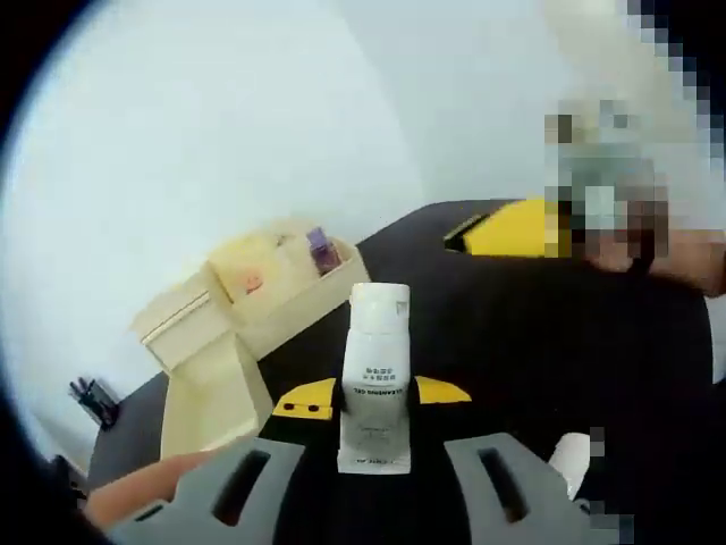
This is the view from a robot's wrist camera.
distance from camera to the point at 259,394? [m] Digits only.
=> 0.189
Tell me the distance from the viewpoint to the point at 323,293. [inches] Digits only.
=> 13.3
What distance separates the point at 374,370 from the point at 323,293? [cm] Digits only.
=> 24.7
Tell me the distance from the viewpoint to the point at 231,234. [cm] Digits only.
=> 43.0
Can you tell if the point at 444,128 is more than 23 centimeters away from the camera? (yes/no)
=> yes
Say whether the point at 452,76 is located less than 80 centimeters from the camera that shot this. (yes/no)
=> yes
